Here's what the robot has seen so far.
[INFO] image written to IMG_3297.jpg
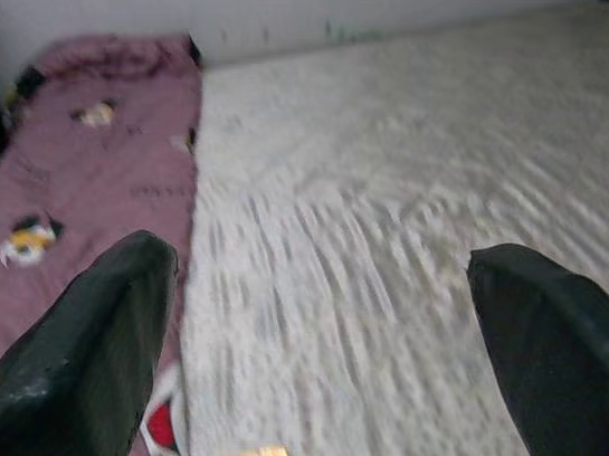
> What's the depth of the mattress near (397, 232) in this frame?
about 27.0 inches
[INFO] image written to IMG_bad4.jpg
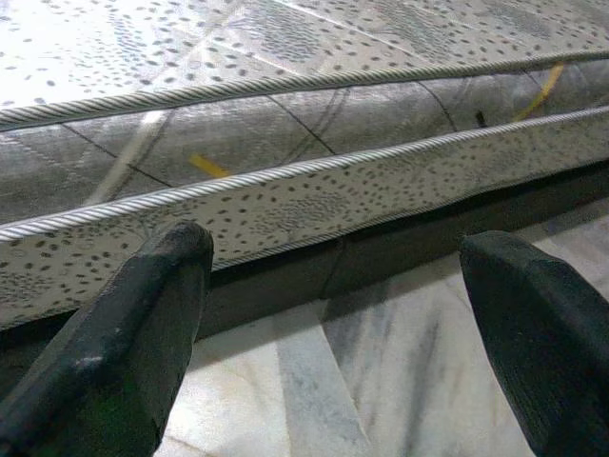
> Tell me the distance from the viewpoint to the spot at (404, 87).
about 13.9 inches
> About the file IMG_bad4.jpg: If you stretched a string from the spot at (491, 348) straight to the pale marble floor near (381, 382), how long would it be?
about 23.4 inches
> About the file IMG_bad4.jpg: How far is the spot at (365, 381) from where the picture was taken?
about 24.6 inches
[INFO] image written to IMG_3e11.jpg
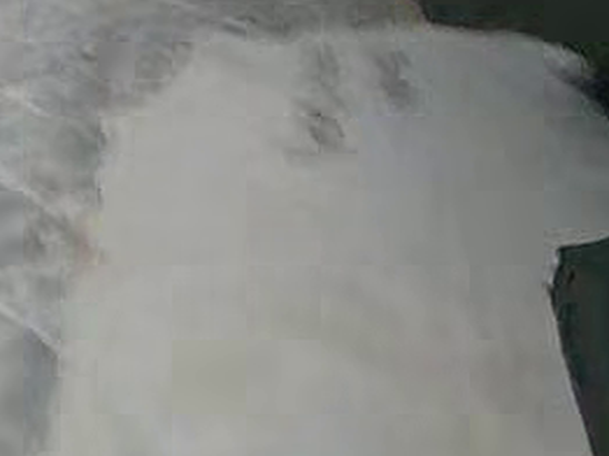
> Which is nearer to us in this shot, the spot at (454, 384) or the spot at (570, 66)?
the spot at (454, 384)
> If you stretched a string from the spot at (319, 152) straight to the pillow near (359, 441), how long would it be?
about 7.0 inches
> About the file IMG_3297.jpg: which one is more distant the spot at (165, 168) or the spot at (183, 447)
the spot at (165, 168)
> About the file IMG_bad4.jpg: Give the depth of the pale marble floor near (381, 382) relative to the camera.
about 24.8 inches
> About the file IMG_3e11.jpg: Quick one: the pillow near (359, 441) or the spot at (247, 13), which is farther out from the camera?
the spot at (247, 13)
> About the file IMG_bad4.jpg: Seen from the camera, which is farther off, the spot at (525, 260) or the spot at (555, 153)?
the spot at (555, 153)
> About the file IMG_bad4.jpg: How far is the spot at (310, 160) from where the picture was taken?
about 13.6 inches
